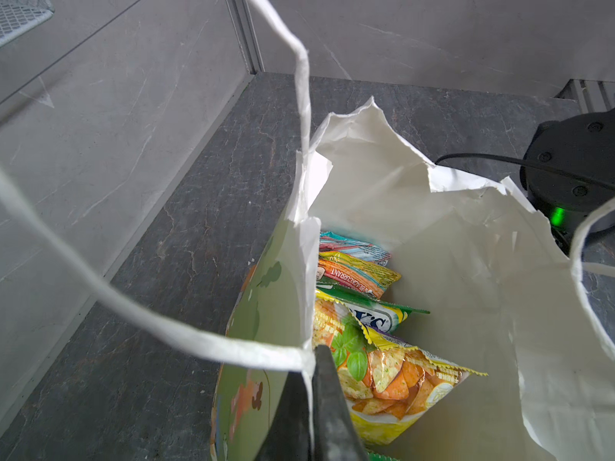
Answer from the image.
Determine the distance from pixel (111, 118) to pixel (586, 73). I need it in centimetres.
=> ~88 centimetres
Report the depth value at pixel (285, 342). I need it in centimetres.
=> ~10 centimetres
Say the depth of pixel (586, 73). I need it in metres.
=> ~0.49 metres
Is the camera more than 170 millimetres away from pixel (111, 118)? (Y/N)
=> Y
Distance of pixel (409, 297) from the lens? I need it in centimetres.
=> ~26 centimetres
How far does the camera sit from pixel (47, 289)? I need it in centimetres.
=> ~38 centimetres
